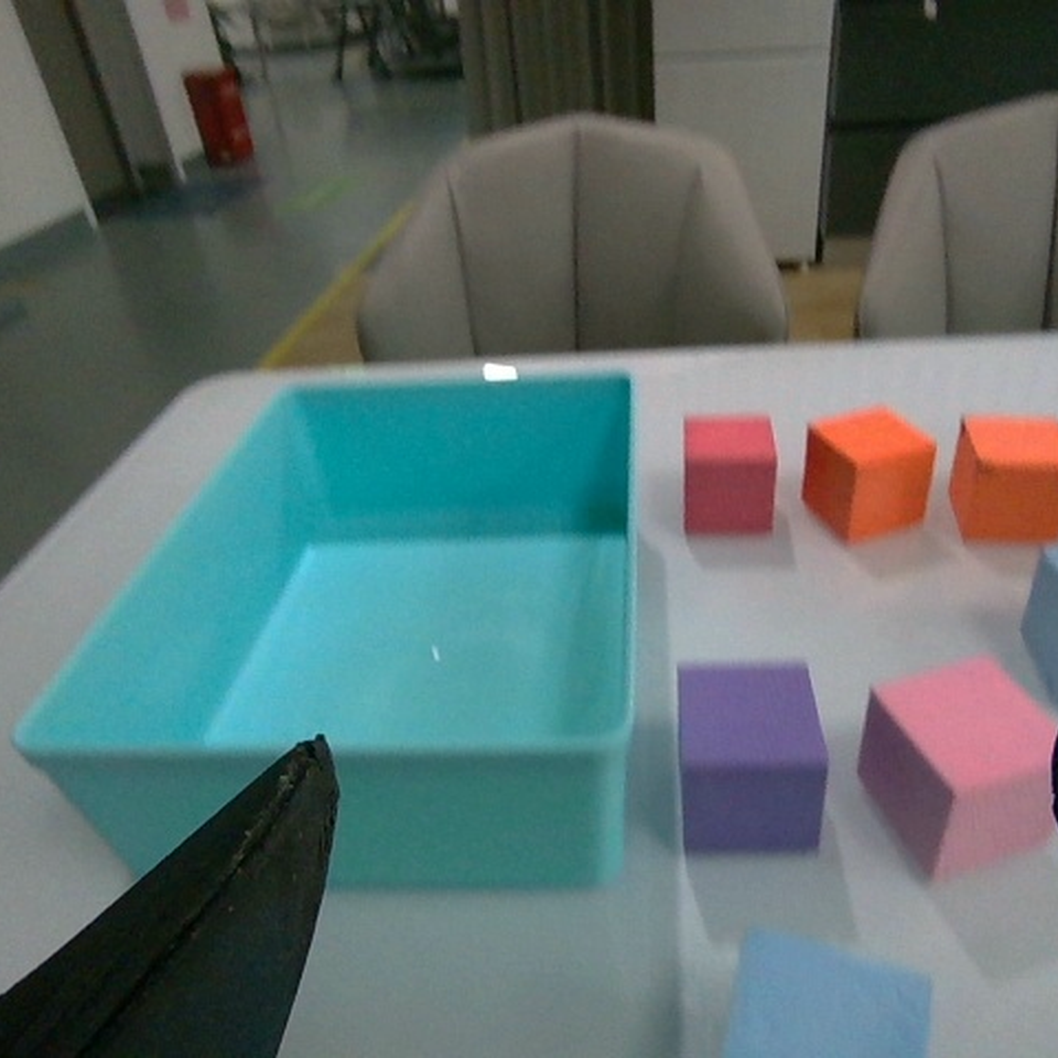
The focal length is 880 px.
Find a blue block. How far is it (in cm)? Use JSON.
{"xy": [812, 997], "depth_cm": 27.2}
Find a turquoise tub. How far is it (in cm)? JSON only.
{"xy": [400, 583], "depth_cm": 56.6}
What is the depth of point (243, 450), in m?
0.517
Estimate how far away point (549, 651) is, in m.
0.505
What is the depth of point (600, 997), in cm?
33.9
